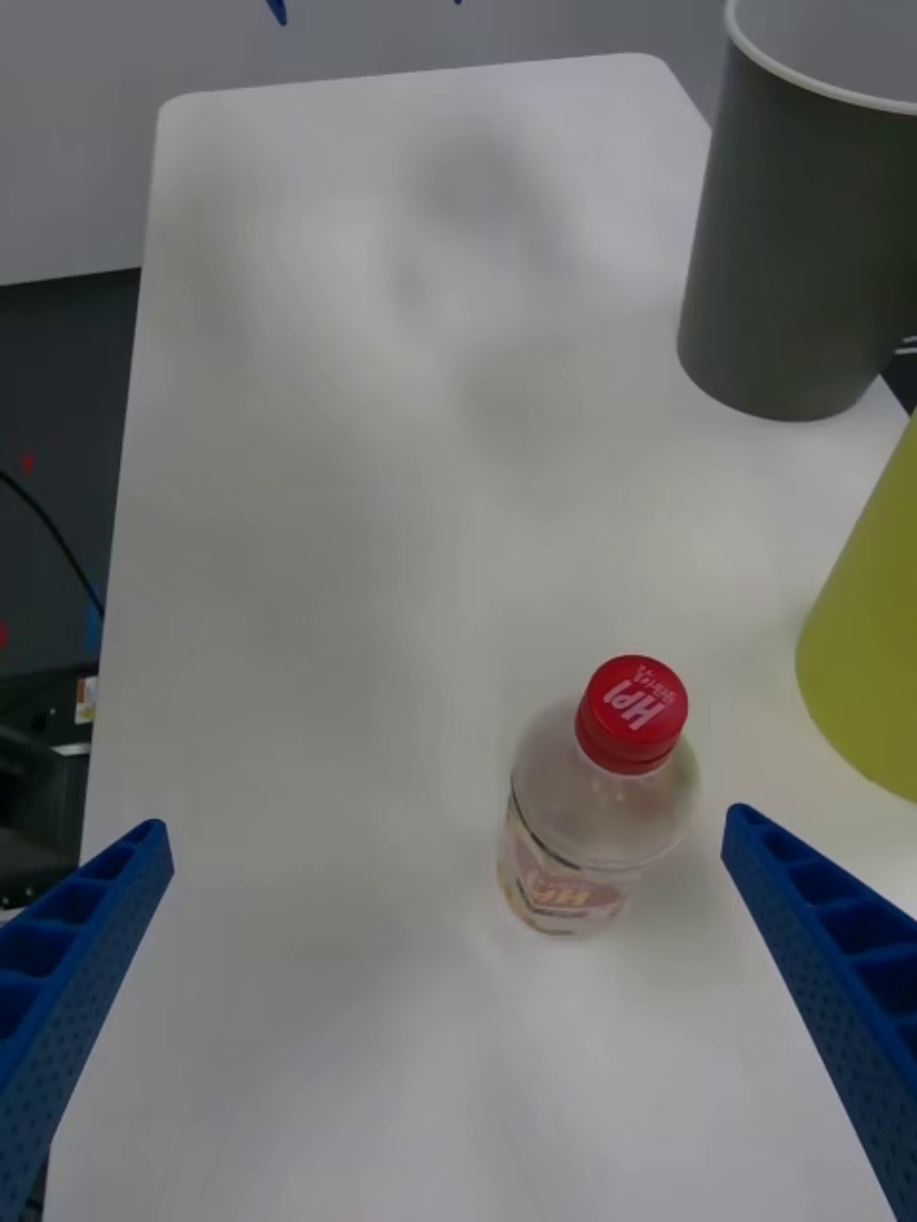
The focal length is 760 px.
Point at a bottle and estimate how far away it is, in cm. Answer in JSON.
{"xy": [587, 799], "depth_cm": 24.4}
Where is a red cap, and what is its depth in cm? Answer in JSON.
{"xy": [629, 715], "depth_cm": 21.7}
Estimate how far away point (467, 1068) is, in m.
0.35
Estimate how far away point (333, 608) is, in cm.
48.8
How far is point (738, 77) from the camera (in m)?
0.43
